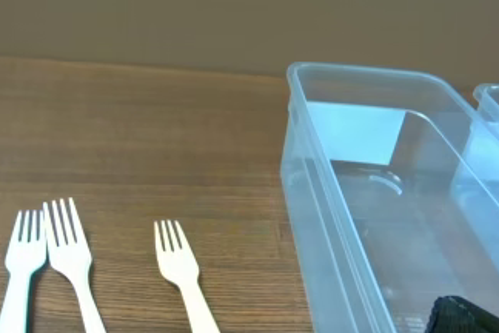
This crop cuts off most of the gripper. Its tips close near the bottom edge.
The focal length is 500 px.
Along the camera's viewing axis, the container seen at (430, 218) is 41 cm out.
I need to move sideways to line up with the container seen at (430, 218), and the move is 19 cm to the right.
